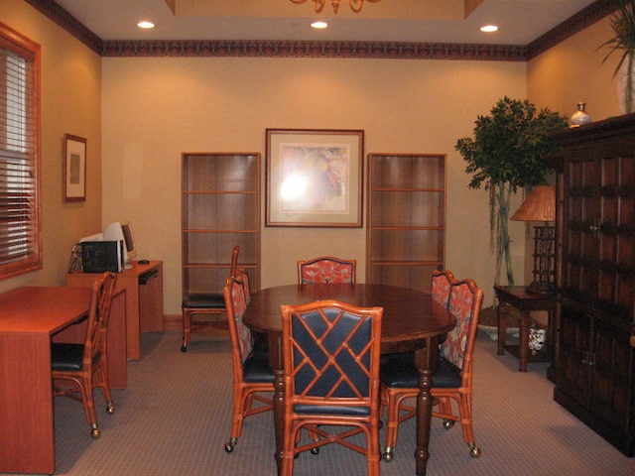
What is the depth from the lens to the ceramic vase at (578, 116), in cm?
426.2
